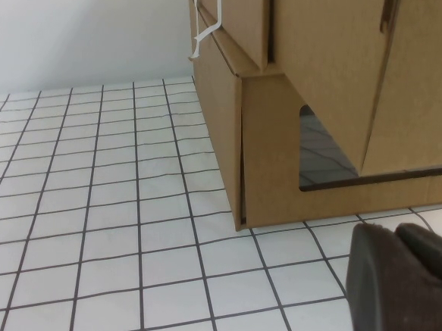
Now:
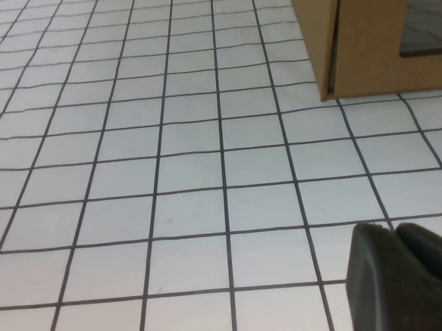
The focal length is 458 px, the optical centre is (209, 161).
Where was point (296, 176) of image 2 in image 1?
[213, 312]
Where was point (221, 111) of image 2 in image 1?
[142, 245]
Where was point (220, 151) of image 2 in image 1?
[139, 288]
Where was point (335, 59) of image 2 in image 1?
[244, 194]
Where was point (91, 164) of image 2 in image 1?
[3, 311]
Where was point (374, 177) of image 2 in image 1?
[285, 309]
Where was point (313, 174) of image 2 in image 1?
[229, 309]
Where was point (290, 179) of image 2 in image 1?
[208, 315]
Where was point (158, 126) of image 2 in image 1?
[76, 264]
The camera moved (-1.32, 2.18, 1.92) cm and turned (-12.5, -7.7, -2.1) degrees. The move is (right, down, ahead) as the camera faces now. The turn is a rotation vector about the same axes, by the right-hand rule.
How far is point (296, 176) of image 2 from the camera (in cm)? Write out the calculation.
Same point in image 1: (213, 312)
Lens distortion: small
With the camera's turn undone = (213, 312) rotated by (12.5, 7.7, 2.1) degrees = (270, 209)
Parallax in y = 209 - 176 = 33 px
Pixels from centre = 209 - 161 = 48 px
Depth = (focal length * move down - pixels from centre * move ahead) / parallax = (458 * 2.18 - 48 * 1.92) / 33 = (998.44 - 92.16) / 33 = 906.28 / 33 = 27.5 cm
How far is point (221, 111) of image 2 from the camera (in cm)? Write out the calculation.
Same point in image 1: (142, 245)
Lens distortion: small
With the camera's turn undone = (142, 245) rotated by (12.5, 7.7, 2.1) degrees = (204, 142)
Parallax in y = 142 - 111 = 31 px
Pixels from centre = 142 - 161 = -19 px
Depth = (focal length * move down - pixels from centre * move ahead) / parallax = (458 * 2.18 - (-19) * 1.92) / 31 = (998.44 - (-36.48)) / 31 = 1034.92 / 31 = 33.4 cm
